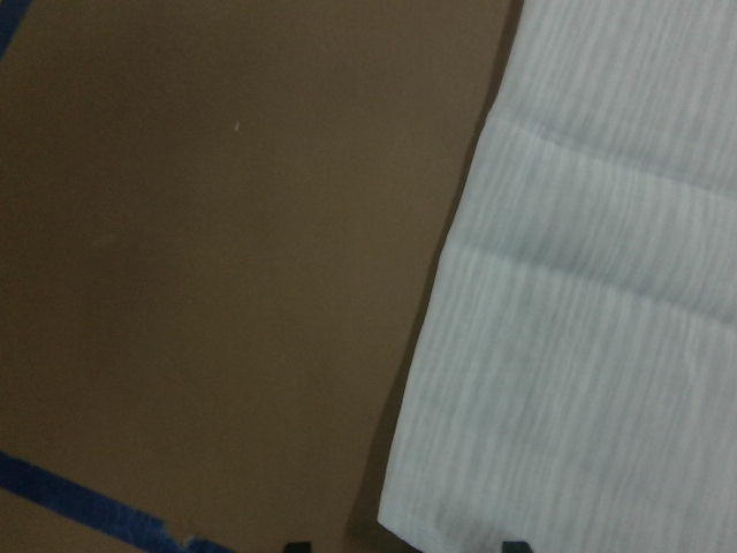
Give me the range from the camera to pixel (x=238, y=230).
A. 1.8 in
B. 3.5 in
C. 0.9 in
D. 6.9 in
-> D.
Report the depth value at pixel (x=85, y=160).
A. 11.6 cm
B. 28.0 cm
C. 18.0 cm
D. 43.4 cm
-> C.
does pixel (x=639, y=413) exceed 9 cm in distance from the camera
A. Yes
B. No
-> A.
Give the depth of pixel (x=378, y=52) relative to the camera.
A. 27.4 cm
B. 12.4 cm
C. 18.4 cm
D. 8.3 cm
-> C.
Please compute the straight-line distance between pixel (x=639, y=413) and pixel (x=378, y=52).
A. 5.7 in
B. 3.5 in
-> A.
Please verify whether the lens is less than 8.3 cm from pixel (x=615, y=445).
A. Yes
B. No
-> B.
